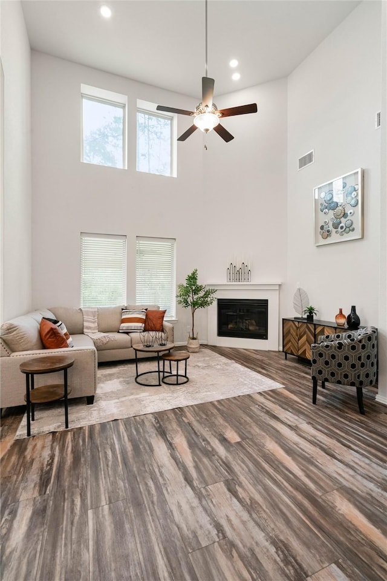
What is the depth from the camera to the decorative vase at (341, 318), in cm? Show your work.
Opposite edges: (340, 308), (340, 326)
Actual size across the view ≈ 27.3 cm
Size in the image = 326 − 308 = 18 px
Focal length ≈ 290 px
Distance = focal length × actual size ÷ size in the image = 290 × 27.3 ÷ 18 = 439.8 cm
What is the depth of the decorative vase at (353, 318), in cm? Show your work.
Opposite edges: (353, 305), (353, 330)
Actual size across the view ≈ 35.0 cm
Size in the image = 330 − 305 = 25 px
Distance = focal length × actual size ÷ size in the image = 290 × 35.0 ÷ 25 = 406.0 cm
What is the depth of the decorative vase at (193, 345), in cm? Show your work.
Opposite edges: (189, 336), (189, 353)
Actual size across the view ≈ 33.8 cm
Size in the image = 353 − 336 = 17 px
Distance = focal length × actual size ÷ size in the image = 290 × 33.8 ÷ 17 = 576.6 cm
